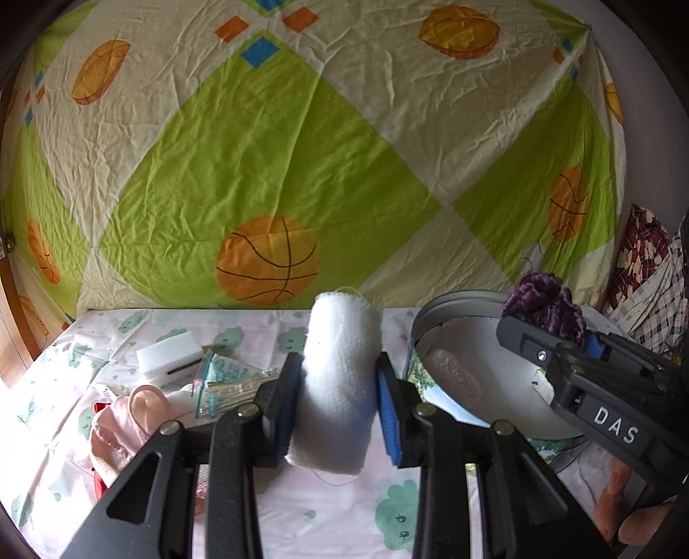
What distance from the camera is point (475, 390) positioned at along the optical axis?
0.695ft

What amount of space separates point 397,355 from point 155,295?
387 mm

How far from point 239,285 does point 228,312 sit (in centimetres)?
6.0

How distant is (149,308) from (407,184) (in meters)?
0.469

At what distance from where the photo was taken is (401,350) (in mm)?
327

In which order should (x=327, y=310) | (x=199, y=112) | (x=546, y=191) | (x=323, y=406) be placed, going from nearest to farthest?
1. (x=323, y=406)
2. (x=327, y=310)
3. (x=199, y=112)
4. (x=546, y=191)

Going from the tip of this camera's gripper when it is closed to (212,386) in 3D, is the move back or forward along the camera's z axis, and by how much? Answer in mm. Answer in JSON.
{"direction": "forward", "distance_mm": 84}

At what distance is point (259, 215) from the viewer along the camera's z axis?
30.9 centimetres

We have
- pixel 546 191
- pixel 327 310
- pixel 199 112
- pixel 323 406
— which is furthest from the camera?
pixel 546 191

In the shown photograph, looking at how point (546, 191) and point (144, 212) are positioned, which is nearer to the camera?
point (144, 212)

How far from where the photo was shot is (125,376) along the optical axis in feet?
0.805

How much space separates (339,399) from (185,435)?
56 millimetres

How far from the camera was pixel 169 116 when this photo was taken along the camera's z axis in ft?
0.755

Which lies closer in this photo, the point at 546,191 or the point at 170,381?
the point at 170,381

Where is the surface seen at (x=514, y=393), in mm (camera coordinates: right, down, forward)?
(204, 115, 236)

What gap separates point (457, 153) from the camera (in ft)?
0.958

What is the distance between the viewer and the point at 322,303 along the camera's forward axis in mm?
121

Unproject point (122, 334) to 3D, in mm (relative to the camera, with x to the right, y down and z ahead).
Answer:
(-352, 67, 322)

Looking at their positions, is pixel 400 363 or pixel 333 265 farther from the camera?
pixel 333 265

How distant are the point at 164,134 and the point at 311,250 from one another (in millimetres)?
264

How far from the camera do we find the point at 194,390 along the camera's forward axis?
0.211 metres

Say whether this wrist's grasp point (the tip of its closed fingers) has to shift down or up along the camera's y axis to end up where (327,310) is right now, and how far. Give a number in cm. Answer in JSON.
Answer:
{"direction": "up", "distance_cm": 2.7}

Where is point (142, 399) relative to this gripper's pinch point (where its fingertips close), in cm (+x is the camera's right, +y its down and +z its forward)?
(-17.2, 5.8, 4.1)

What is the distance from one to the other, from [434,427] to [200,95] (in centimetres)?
38.4

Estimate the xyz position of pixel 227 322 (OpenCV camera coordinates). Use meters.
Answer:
(-0.168, 0.044, 0.378)

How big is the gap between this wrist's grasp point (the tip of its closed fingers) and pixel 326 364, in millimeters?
32

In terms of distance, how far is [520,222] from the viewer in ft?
1.187
